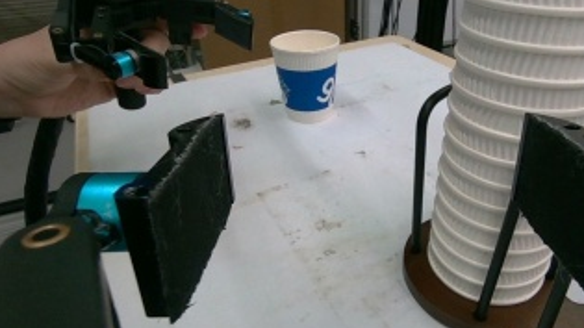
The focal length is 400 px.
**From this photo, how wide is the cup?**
~6.3 centimetres

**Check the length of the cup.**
~11.3 centimetres

